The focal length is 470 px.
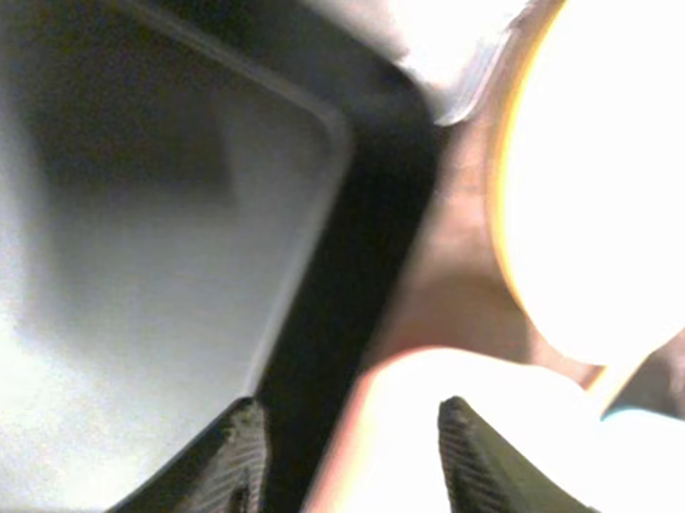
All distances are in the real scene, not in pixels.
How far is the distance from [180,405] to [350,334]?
62 millimetres

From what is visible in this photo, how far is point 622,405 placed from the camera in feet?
0.94

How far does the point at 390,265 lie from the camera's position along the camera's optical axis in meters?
0.17

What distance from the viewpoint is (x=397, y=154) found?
0.526 feet

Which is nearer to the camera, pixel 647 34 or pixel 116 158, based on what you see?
pixel 116 158

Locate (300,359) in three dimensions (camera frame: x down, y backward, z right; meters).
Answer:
(0.036, -0.163, -0.015)

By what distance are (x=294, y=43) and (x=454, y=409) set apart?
0.356 feet

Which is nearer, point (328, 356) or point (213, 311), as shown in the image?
point (213, 311)

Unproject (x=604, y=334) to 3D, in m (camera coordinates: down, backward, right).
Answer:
(0.038, -0.227, 0.129)

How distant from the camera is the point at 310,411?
0.561ft

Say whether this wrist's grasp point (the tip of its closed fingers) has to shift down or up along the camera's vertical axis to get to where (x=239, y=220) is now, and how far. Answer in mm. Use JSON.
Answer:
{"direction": "up", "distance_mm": 45}

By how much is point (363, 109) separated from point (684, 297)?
216 millimetres

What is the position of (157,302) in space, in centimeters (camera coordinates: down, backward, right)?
(1.3, -13.3, -5.3)

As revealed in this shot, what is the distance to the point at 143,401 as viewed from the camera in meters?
0.14

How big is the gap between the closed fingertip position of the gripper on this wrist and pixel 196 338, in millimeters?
65

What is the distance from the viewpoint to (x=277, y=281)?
0.495ft

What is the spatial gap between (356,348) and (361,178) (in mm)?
63

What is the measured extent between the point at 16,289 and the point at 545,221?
0.611ft

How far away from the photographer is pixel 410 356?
0.620 ft

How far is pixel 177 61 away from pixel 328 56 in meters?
0.04

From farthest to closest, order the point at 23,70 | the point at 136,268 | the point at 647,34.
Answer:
the point at 647,34 > the point at 136,268 > the point at 23,70

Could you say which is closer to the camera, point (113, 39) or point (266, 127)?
point (113, 39)

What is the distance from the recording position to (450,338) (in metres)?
0.20

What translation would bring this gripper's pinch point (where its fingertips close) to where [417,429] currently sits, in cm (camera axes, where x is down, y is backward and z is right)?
(4.2, -10.7, 3.3)

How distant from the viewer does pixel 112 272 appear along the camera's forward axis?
0.12 metres

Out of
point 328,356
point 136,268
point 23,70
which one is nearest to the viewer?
point 23,70

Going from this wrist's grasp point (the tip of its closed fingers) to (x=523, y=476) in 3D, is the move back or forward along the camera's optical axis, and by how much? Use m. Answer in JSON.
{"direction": "back", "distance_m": 0.033}
